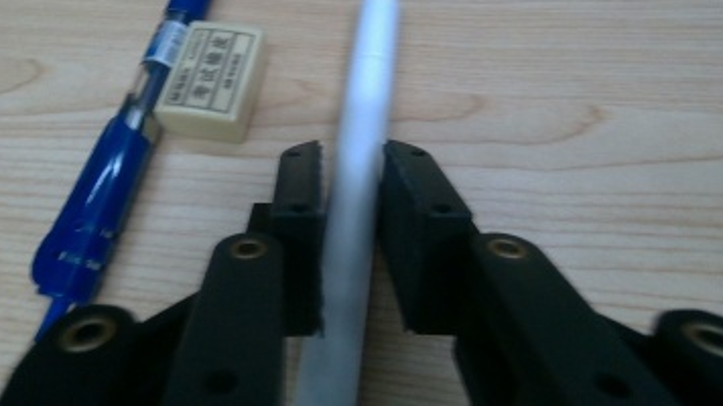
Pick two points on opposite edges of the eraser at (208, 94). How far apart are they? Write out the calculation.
Actual size ≈ 3.3 cm
Edges: (196, 136), (229, 25)
Apparent size = √((229 - 196)² + (136 - 25)²) = 116 px
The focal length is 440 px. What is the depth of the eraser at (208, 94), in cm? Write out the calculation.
Depth = focal length × actual size / apparent size = 440 × 3.3 / 116 = 12.5 cm
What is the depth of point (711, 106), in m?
0.13
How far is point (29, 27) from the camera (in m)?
0.14
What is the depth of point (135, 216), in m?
0.11
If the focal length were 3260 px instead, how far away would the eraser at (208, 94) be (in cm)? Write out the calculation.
Depth = focal length × actual size / apparent size = 3260 × 3.3 / 116 = 92.7 cm
